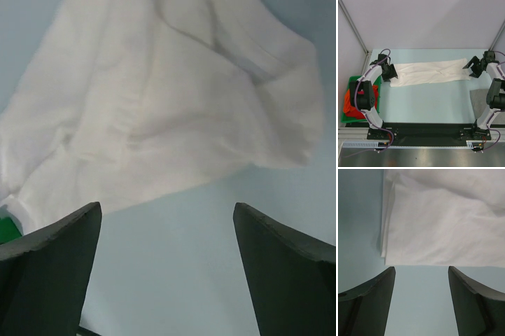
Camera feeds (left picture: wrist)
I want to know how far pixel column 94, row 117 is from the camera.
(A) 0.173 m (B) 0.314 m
B

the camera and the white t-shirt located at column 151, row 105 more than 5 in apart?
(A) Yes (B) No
A

